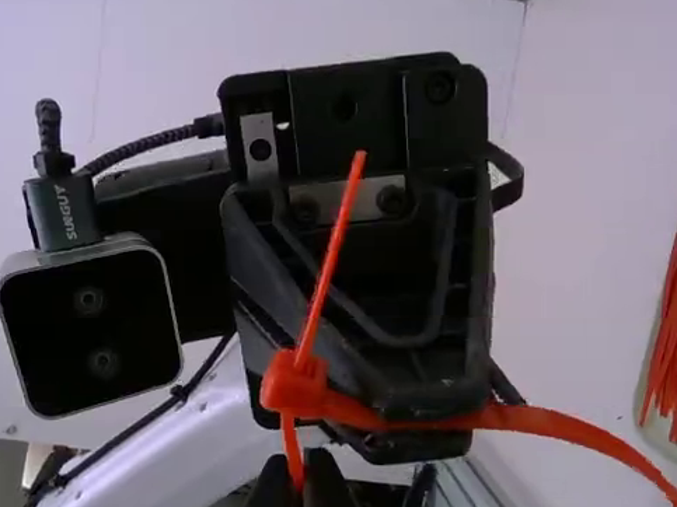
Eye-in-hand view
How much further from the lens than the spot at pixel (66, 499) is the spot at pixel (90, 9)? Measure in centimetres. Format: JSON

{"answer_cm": 46.6}

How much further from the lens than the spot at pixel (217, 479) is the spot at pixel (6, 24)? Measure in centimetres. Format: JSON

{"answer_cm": 46.2}

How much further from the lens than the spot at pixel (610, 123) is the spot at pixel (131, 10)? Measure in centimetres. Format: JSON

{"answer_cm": 16.8}

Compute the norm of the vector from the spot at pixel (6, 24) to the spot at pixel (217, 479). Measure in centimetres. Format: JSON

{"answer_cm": 75.3}

